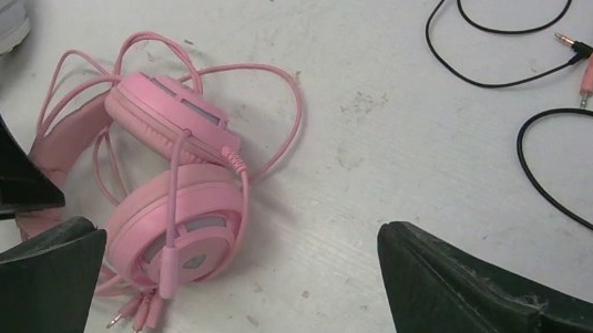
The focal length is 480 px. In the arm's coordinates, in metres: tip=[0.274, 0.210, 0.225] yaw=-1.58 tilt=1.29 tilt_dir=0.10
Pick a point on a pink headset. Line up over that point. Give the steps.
Pink headset: at (177, 224)
Where the gripper would land: (350, 309)
Offset right in the image ≈ -0.091 m
Offset up in the image ≈ 0.046 m
Image right, in the arm's axes = (cos(yaw), sin(yaw)) = (cos(-1.58), sin(-1.58)) = (-0.009, -1.000)
Image up, in the arm's axes = (-sin(yaw), cos(yaw)) = (1.000, -0.009)
Move = offset right × image right + offset up × image up = -0.091 × (-0.009, -1.000) + 0.046 × (1.000, -0.009) = (0.047, 0.091) m
New position = tip + move = (0.274, 0.210) + (0.047, 0.091) = (0.321, 0.301) m
Distance to move = √(0.047² + 0.091²) = 0.102 m
Lined up already (within 0.02 m)? 0.102 ≥ 0.02, so no
